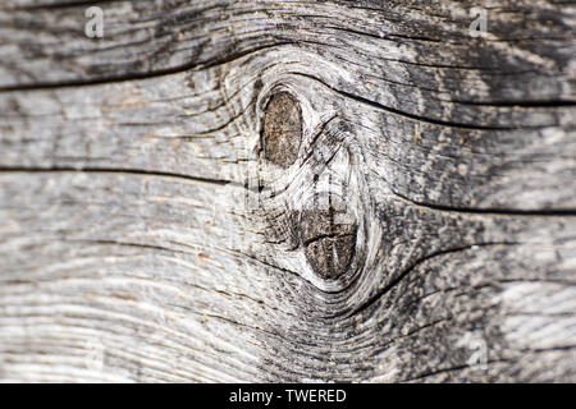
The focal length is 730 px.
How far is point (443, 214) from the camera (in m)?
0.197
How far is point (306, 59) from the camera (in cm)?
21.2
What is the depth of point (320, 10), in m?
0.210
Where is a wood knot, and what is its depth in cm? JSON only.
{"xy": [282, 129], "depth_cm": 21.4}
